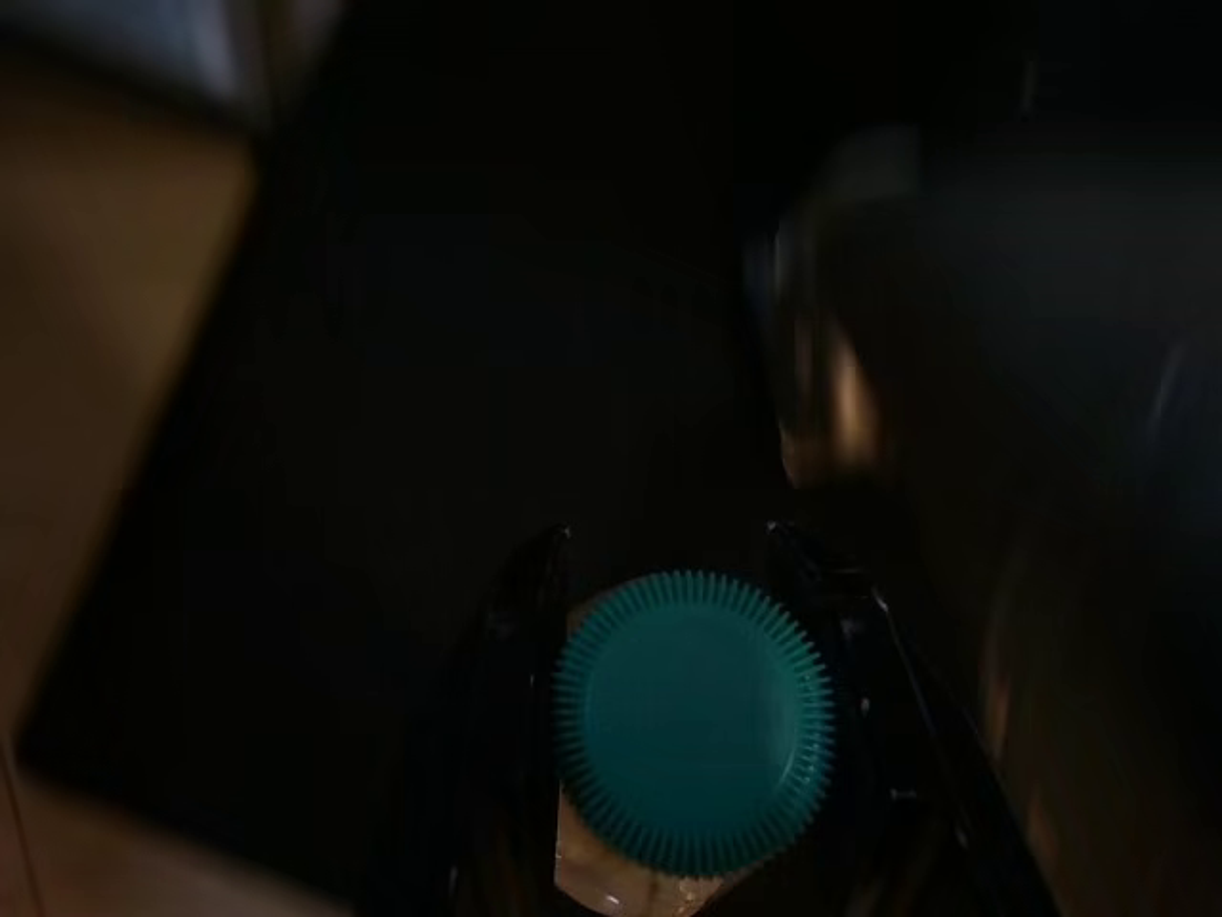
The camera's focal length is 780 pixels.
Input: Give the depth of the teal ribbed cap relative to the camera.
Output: Roughly 7.6 centimeters
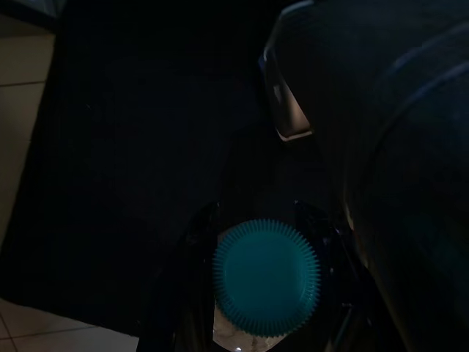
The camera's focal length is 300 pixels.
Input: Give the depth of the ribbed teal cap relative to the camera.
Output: Roughly 7.9 centimeters
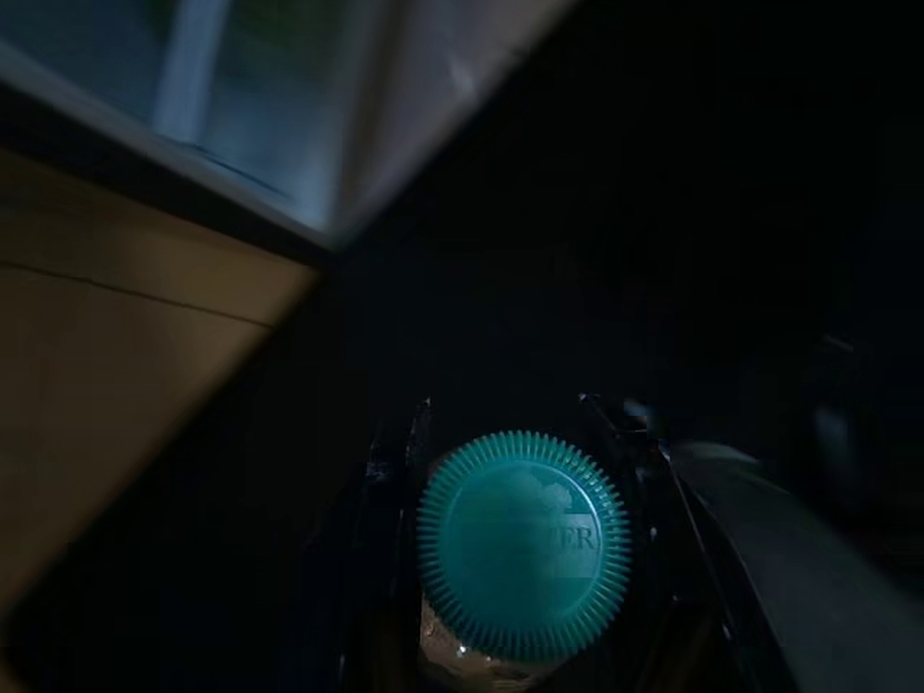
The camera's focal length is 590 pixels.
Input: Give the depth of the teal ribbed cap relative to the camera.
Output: Roughly 7.4 centimeters
